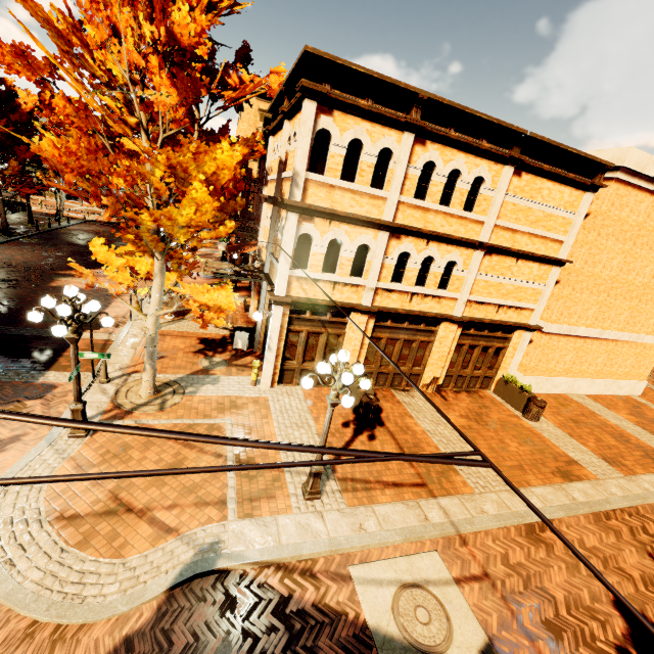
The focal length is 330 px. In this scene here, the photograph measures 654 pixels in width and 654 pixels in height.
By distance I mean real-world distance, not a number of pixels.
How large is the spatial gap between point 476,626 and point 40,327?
1603 centimetres

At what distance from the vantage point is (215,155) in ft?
23.1

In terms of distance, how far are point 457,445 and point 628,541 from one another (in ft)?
14.7

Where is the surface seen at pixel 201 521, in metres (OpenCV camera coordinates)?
(-2.48, 3.86, 6.49)

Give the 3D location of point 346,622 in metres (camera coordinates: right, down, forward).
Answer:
(0.33, 4.96, 5.48)

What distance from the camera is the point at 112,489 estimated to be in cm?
680

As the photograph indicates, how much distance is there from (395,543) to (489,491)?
3.52 meters

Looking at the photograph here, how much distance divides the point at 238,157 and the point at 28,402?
27.6 feet

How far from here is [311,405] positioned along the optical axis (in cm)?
1104

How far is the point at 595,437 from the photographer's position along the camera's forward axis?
42.3 feet

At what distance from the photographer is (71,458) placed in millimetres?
7301

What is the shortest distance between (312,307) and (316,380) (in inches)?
117

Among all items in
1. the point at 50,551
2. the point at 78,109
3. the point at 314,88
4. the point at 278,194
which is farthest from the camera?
the point at 278,194

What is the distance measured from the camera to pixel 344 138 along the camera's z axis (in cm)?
916

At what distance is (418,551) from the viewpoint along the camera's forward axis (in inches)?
274

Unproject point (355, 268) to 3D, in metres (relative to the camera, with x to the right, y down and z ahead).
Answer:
(0.94, -1.97, 10.95)

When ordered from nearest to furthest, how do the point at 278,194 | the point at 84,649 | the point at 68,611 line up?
the point at 84,649
the point at 68,611
the point at 278,194

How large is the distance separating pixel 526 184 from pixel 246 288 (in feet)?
56.1

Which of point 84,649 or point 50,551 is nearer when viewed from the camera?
point 84,649

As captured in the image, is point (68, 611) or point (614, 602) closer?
point (68, 611)

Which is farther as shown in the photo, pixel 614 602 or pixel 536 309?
pixel 536 309

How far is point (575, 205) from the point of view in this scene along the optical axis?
40.5 feet

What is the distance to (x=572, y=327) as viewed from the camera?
14789 millimetres
